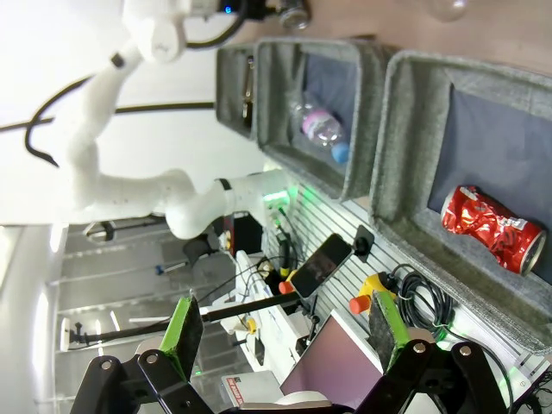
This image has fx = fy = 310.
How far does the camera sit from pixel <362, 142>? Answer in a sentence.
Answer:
Pixel <362, 142> is at a depth of 38.2 cm.
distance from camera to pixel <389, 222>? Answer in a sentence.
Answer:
The distance between the camera and pixel <389, 222> comes out to 39.2 cm.
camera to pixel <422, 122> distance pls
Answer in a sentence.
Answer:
Looking through the camera, pixel <422, 122> is about 34.6 cm away.
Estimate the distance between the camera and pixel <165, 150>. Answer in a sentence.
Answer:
The picture puts pixel <165, 150> at a depth of 150.5 cm.
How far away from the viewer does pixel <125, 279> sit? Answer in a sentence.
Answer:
Pixel <125, 279> sits 361.3 cm from the camera.
